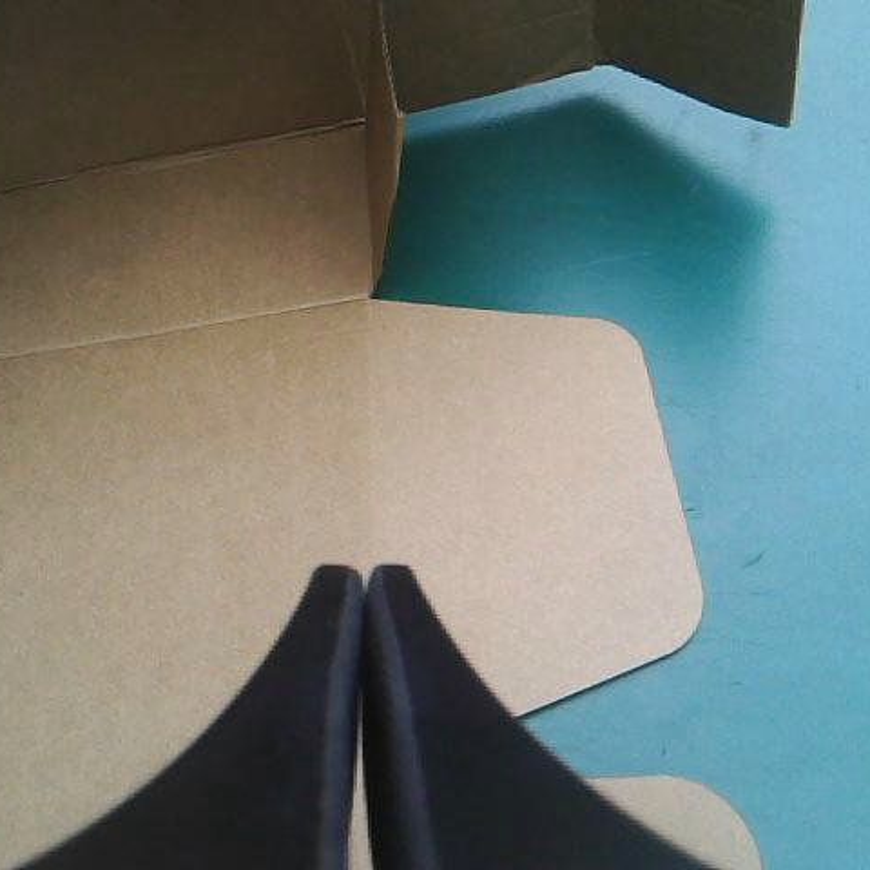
would 100mm of forward travel leave the gripper short of the brown cardboard box at (106, 390)
Answer yes or no.
Answer:
Yes
does the gripper need to shift left to line up with the brown cardboard box at (106, 390)
Answer yes or no.
Answer:
Yes
